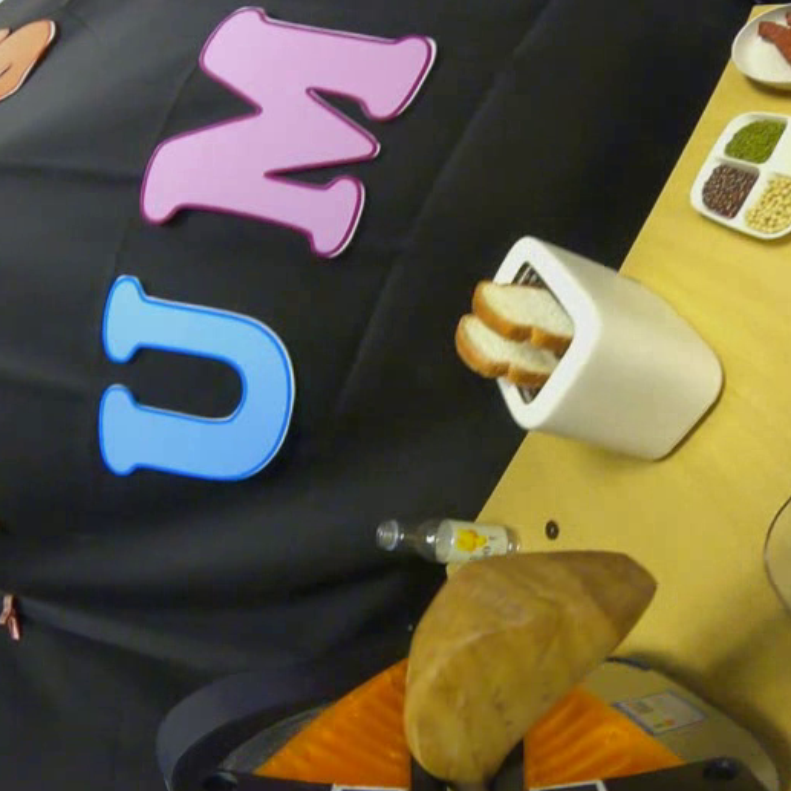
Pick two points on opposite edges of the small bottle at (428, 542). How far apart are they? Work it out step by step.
Physical size ≈ 18.7 cm
Opposite edges: (377, 542), (517, 542)
Apparent size = 517 − 377 = 140 px
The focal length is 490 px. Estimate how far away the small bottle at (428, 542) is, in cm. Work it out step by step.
Distance = focal length × physical size ÷ apparent size = 490 × 18.7 ÷ 140 = 65.5 cm
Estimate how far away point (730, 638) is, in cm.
33.5
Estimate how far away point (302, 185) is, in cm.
53.5
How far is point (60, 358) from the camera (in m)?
0.558
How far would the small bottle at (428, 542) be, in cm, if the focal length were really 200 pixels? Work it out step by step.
Distance = focal length × physical size ÷ apparent size = 200 × 18.7 ÷ 140 = 26.7 cm
